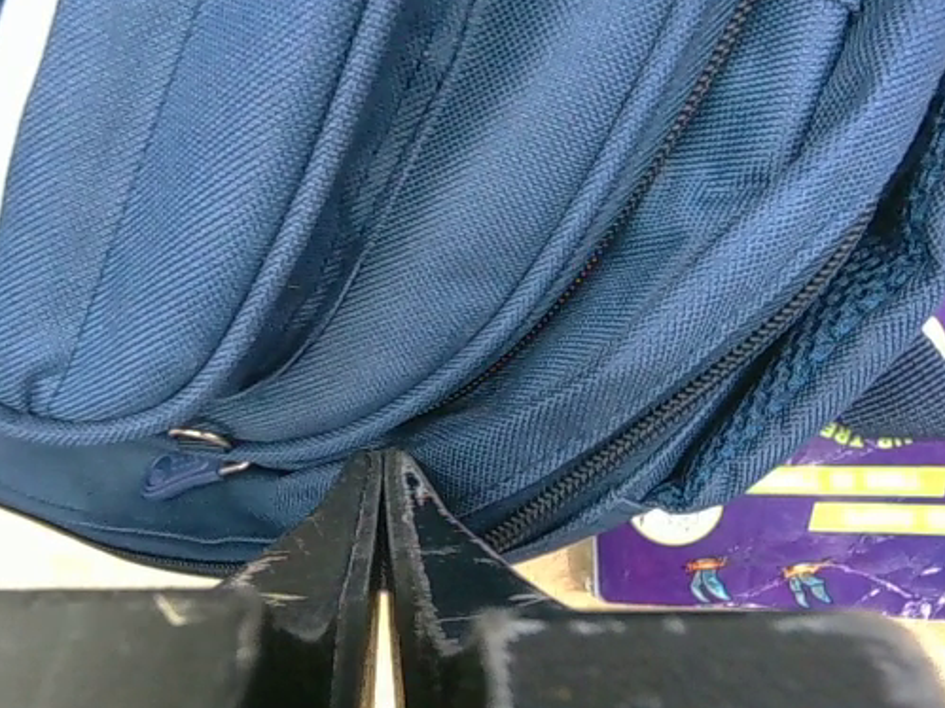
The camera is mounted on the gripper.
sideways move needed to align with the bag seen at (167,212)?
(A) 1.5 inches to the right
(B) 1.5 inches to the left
B

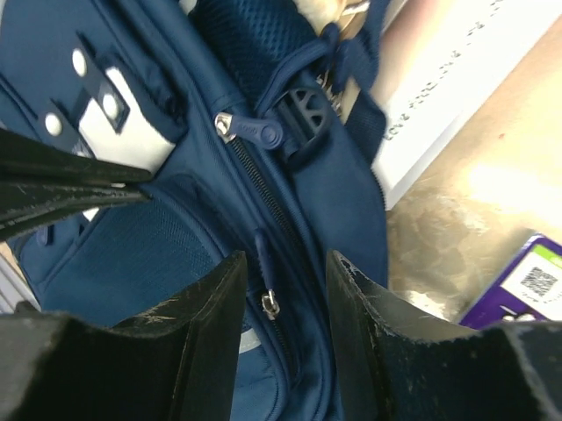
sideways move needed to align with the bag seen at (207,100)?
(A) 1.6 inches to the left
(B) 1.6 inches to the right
A

